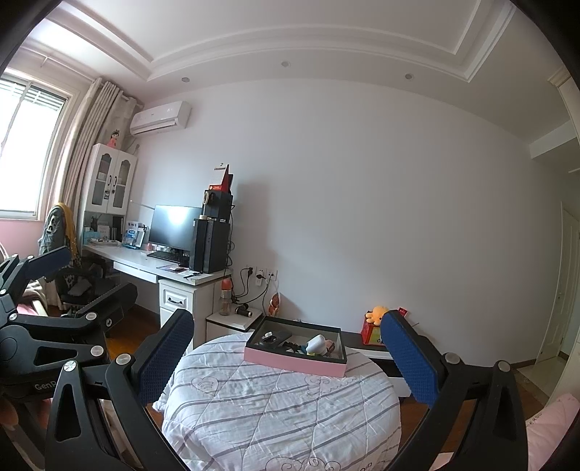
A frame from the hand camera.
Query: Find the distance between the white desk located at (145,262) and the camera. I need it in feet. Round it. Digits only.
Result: 5
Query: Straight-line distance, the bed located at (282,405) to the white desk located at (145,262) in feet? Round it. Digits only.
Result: 5
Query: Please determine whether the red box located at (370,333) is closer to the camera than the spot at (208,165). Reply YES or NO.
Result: YES
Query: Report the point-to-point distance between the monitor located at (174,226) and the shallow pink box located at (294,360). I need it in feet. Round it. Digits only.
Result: 5
